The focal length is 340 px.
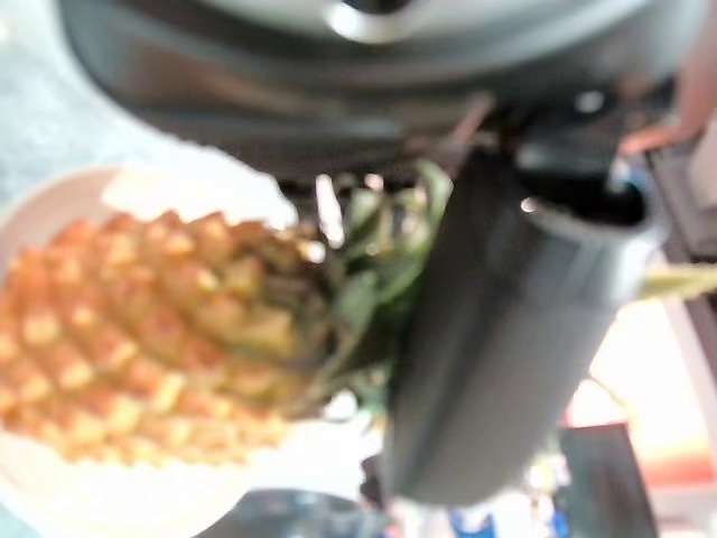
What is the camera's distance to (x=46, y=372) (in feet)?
0.328

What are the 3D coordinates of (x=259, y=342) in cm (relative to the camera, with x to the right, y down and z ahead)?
(-3.6, 1.9, 10.6)

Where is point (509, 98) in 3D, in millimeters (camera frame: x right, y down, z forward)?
(20, -27, 49)

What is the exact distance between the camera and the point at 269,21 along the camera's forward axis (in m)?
0.039

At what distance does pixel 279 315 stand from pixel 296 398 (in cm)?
2.8

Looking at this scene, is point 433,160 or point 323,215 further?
point 323,215

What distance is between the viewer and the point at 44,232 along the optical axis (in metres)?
0.160

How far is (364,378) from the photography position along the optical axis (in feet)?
0.346

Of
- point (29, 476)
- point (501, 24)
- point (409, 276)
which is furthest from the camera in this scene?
point (29, 476)

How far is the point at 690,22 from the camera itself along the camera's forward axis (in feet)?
0.118

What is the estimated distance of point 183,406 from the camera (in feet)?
0.336

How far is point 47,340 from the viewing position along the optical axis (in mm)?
103

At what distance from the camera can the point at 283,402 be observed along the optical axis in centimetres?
11.0

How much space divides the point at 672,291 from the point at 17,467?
0.813 ft

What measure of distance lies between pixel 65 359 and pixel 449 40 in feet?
0.418

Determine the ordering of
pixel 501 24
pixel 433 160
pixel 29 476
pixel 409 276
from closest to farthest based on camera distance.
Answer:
pixel 501 24, pixel 433 160, pixel 409 276, pixel 29 476

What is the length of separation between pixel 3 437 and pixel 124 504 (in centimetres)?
6.0

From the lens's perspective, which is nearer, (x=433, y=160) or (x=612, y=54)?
(x=612, y=54)

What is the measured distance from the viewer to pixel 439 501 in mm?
86

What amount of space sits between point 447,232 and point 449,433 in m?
0.045

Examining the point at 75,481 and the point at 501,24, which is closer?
the point at 501,24

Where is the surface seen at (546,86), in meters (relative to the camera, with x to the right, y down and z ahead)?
(0.024, -0.028, 0.048)

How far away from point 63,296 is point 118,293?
0.062 ft
